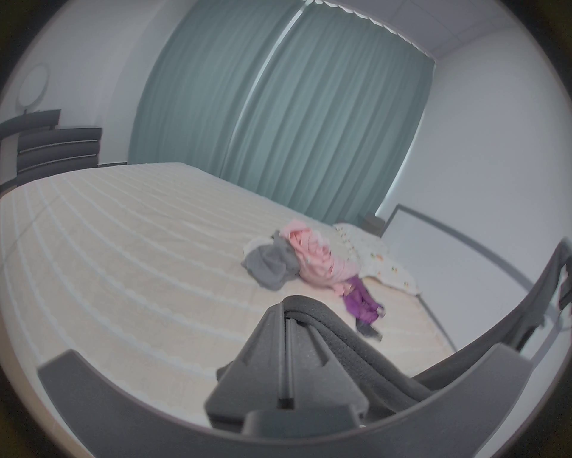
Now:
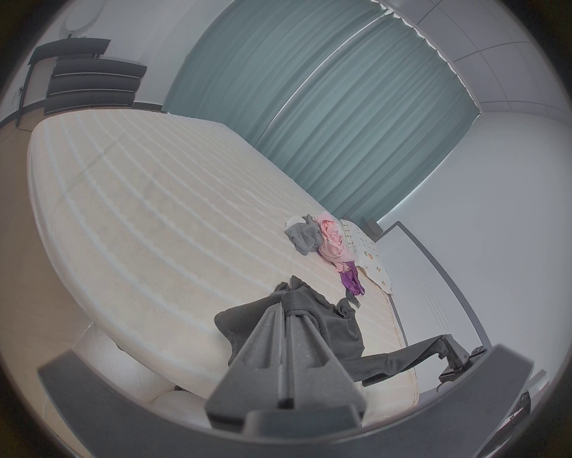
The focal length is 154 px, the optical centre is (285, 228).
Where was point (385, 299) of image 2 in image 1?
[415, 304]
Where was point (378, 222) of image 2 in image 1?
[377, 213]
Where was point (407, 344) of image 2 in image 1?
[454, 352]
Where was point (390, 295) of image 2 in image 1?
[418, 296]
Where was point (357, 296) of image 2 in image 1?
[374, 323]
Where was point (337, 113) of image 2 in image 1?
[293, 114]
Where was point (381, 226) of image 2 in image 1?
[381, 217]
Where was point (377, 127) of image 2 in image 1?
[339, 114]
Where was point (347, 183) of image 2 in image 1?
[329, 183]
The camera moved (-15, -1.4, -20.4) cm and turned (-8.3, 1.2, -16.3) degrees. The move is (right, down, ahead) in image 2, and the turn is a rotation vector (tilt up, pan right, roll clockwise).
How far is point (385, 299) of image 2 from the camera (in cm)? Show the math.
In image 1: (415, 304)
Lens distortion: too large to triangulate
Depth by eye ≈ 92.2 cm
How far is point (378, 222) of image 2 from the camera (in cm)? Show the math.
In image 1: (377, 213)
Lens distortion: too large to triangulate
Depth by eye ≈ 172.9 cm
